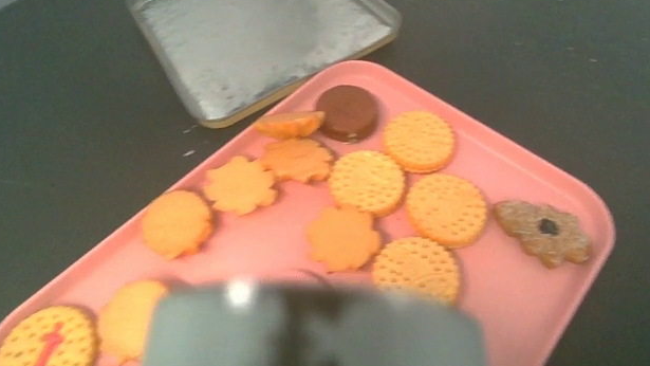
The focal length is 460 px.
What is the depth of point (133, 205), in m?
0.294
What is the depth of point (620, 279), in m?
0.254
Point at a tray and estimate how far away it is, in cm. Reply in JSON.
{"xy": [248, 22], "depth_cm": 39.7}
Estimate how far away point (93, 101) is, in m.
0.352
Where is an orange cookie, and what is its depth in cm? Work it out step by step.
Position in the image: (420, 136)
Opposite edges: (384, 141), (455, 141)
Size in the image = 455 − 384 = 71 px
Physical size ≈ 4.6 cm
Depth = focal length × physical size ÷ size in the image = 460 × 4.6 ÷ 71 = 29.8 cm
